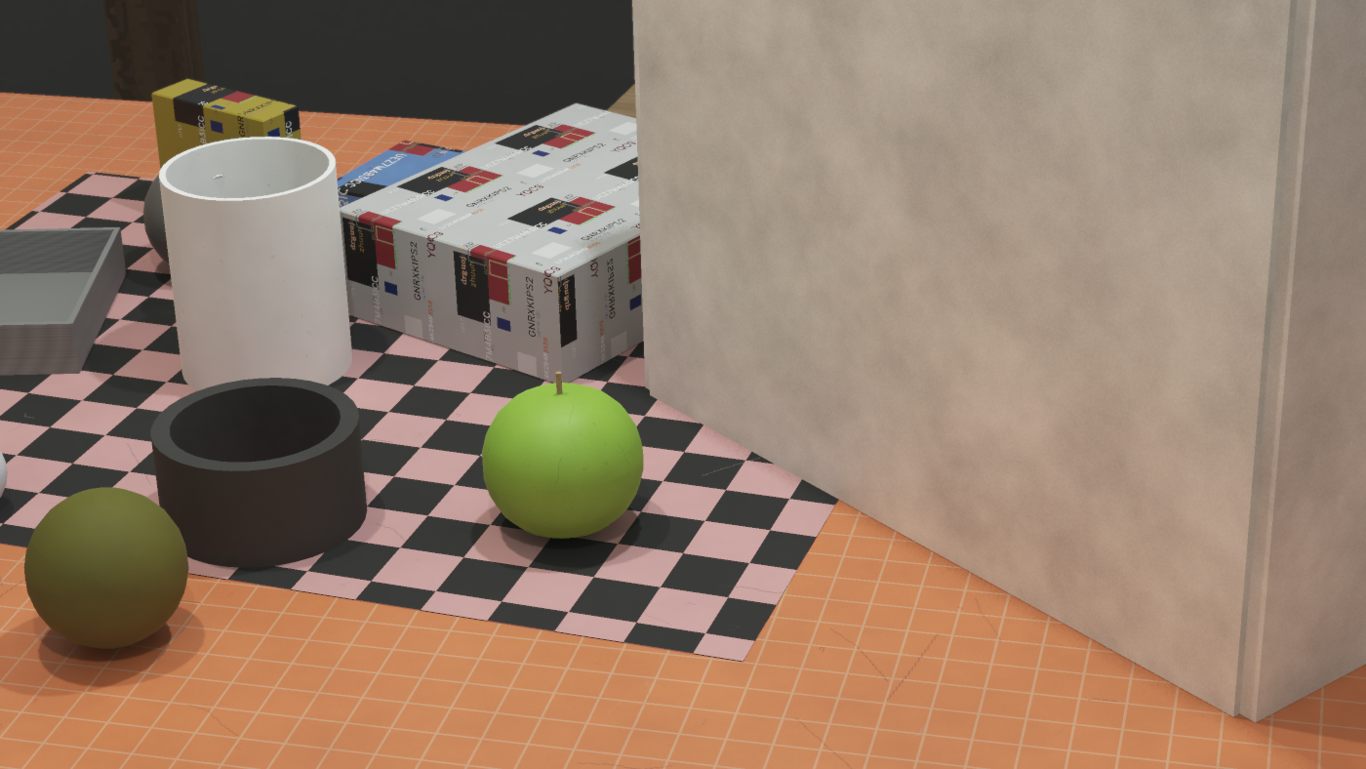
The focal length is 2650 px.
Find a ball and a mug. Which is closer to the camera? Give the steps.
Ball: at (106, 568), depth ≈ 107.0 cm
Mug: at (257, 262), depth ≈ 128.2 cm
Depths: 107.0 < 128.2
Closer: ball
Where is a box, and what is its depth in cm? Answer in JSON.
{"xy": [510, 248], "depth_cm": 132.7}
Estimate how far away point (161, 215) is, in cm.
142.0
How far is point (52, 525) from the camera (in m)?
1.08
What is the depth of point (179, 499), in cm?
116.4
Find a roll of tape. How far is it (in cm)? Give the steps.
Position in the image: (261, 494)
Endpoints: (156, 483), (362, 462)
Apparent span = √((362 - 156)² + (483 - 462)²) = 207 px
Actual span ≈ 9.0 cm
Distance = focal length · actual span / apparent span = 2650 · 9.0 / 207 = 115.2 cm
